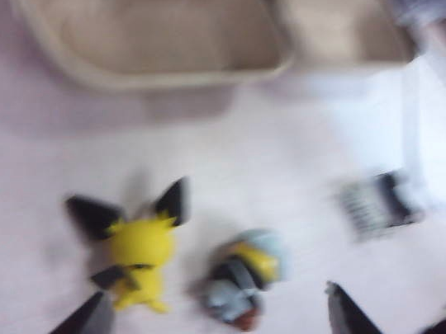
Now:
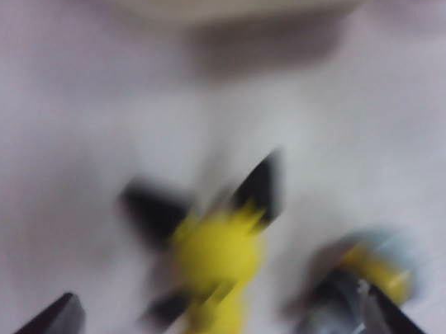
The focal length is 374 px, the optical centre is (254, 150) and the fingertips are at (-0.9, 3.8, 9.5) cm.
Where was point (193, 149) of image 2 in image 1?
[121, 173]
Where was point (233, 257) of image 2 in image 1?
[153, 248]
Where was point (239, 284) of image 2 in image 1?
[158, 266]
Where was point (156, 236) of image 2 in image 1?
[93, 232]
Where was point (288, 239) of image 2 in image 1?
[194, 239]
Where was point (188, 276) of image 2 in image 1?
[119, 260]
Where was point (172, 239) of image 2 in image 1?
[106, 235]
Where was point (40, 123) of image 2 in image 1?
[2, 149]
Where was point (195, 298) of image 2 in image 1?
[124, 275]
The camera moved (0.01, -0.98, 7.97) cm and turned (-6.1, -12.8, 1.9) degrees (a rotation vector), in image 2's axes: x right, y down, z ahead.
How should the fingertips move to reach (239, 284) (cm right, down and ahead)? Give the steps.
Same point in image 1: (158, 266)
Lens distortion: small
Corrected for the turn = (158, 266) rotated by (6.1, 12.8, -1.9) degrees = (248, 222)
Shift in y = 222 - 284 = -62 px
Pixels from centre = 222 - 150 = 72 px
Depth = (focal length × move down - pixels from centre × move ahead) / shift = (374 × (-0.98) - 72 × 7.97) / (-62) = (-366.52 - 573.84) / (-62) = -940.36 / (-62) = 15.2 cm
Right of the camera = (x - centre x) × depth / focal length = (239 - 254) × 15.2 / 374 = -0.6 cm
Down from the camera = (y - centre y) × depth / focal length = (284 - 150) × 15.2 / 374 = 5.4 cm
From the fingertips = (right, down, depth) - fingertips = (-0.6, 5.4, 15.2) - (-0.9, 3.8, 9.5) = (0.3, 1.6, 5.7) cm
If I closed now, would that point be between the fingertips? no
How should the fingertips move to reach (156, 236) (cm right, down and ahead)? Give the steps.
Same point in image 1: (93, 232)
Lens distortion: small
Corrected for the turn = (93, 232) rotated by (6.1, 12.8, -1.9) degrees = (189, 191)
Shift in y = 191 - 236 = -45 px
Pixels from centre = 191 - 150 = 41 px
Depth = (focal length × move down - pixels from centre × move ahead) / shift = (374 × (-0.98) - 41 × 7.97) / (-45) = (-366.52 - 326.77) / (-45) = -693.29 / (-45) = 15.4 cm
Right of the camera = (x - centre x) × depth / focal length = (156 - 254) × 15.4 / 374 = -4.0 cm
Down from the camera = (y - centre y) × depth / focal length = (236 - 150) × 15.4 / 374 = 3.5 cm
From the fingertips = (right, down, depth) - fingertips = (-4.0, 3.5, 15.4) - (-0.9, 3.8, 9.5) = (-3.1, -0.3, 5.9) cm
If I closed now, would that point be between the fingertips? no
